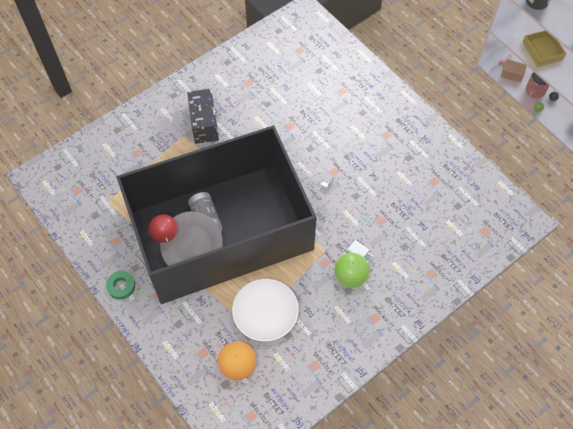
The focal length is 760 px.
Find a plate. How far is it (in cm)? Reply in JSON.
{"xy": [192, 237], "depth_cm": 178.1}
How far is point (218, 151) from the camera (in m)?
1.77
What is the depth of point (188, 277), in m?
1.68
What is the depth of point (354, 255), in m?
1.73
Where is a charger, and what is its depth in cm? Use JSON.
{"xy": [359, 249], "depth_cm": 179.8}
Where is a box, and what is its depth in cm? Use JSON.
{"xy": [203, 116], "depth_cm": 191.1}
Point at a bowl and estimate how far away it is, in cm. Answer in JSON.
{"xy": [265, 309], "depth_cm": 174.1}
